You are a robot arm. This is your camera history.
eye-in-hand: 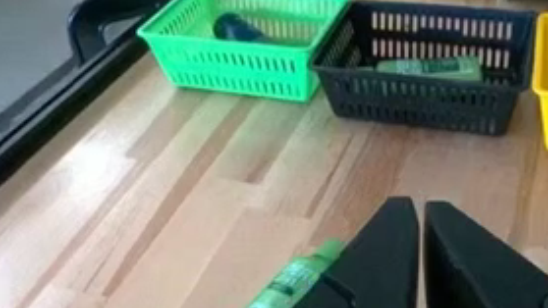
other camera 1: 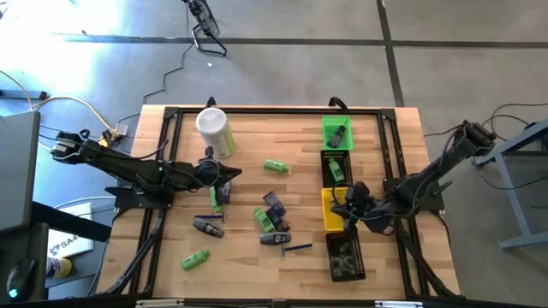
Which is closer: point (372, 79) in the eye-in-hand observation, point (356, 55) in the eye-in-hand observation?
Point (372, 79) in the eye-in-hand observation.
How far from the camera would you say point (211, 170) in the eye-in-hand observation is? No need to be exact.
Approx. 471 millimeters.
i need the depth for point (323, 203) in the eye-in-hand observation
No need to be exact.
Approx. 424 millimeters.
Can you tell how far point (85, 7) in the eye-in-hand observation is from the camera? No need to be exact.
Approx. 632 millimeters.
